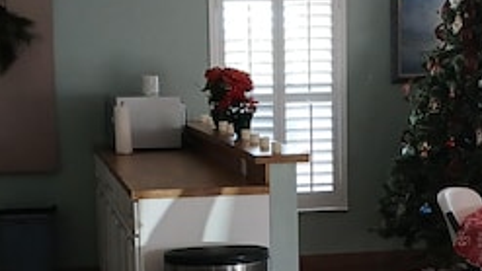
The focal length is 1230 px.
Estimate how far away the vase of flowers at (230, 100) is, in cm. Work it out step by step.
Opposite edges: (236, 68), (236, 133)
Real size ≈ 34.4 cm
Size in pixels = 133 - 68 = 65 px
Depth = focal length * real size / size in pixels = 1230 * 34.4 / 65 = 651.0 cm
